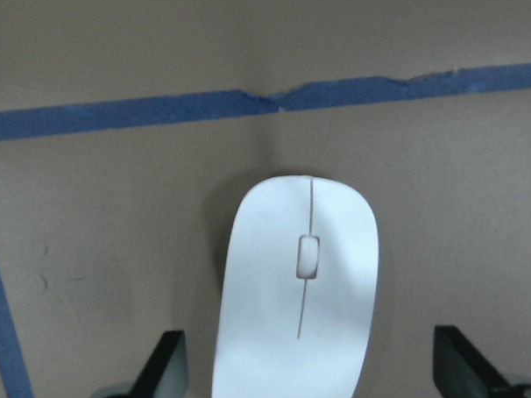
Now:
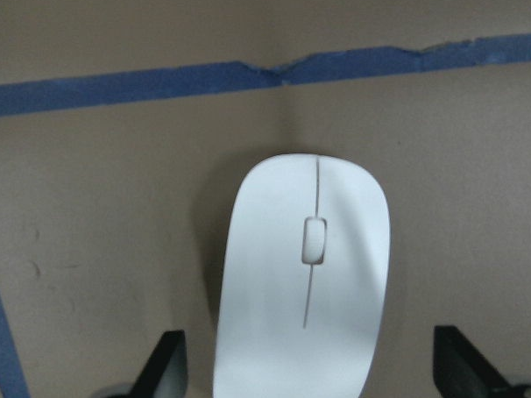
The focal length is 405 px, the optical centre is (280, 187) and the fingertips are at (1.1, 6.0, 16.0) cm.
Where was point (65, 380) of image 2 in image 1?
[69, 386]
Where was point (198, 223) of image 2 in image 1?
[199, 238]
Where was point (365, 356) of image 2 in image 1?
[357, 361]
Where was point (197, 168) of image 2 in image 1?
[199, 188]
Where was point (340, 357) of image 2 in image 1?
[332, 364]
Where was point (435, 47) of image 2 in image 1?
[420, 78]
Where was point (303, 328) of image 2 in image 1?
[297, 339]
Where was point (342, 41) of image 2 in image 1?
[334, 72]
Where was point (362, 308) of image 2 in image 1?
[352, 319]
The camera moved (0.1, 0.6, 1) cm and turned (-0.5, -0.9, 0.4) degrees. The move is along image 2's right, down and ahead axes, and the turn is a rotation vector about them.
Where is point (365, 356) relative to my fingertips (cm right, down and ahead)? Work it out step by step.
Same point in image 1: (357, 361)
Lens distortion: small
Without the rotation = (357, 361) rotated by (0.5, 0.9, -0.4) degrees = (365, 357)
Disparity in y = 357 - 356 = 1 px, too small to triangulate
Estimated depth ≈ 14.5 cm
Right of the camera = (x - centre x) · depth / focal length = (365 - 280) · 14.5 / 405 = 3.0 cm
Down from the camera = (y - centre y) · depth / focal length = (356 - 187) · 14.5 / 405 = 6.1 cm
Offset = (right, down, depth) - fingertips = (3.0, 6.1, 14.5) - (1.1, 6.0, 16.0) = (1.9, 0.1, -1.5) cm
Would closing now pinch that exact spot? yes
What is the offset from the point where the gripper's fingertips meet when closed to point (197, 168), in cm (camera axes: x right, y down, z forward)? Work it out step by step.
Same point in image 1: (199, 188)
Lens distortion: small
Without the rotation = (199, 188) rotated by (0.5, 0.9, -0.4) degrees = (206, 185)
Disparity in y = 185 - 168 = 17 px
Pixels from centre = 185 - 187 = -2 px
Depth = (focal length · move down - pixels from centre · move ahead) / disparity = (405 · 0.6 - (-2) · 1) / 17 = (243 - (-2)) / 17 = 245 / 17 = 14.4 cm
Right of the camera = (x - centre x) · depth / focal length = (197 - 280) · 14.4 / 405 = -3.0 cm
Down from the camera = (y - centre y) · depth / focal length = (168 - 187) · 14.4 / 405 = -0.7 cm
Offset = (right, down, depth) - fingertips = (-3.0, -0.7, 14.4) - (1.1, 6.0, 16.0) = (-4.1, -6.7, -1.6) cm
Would closing now pinch that exact spot? no
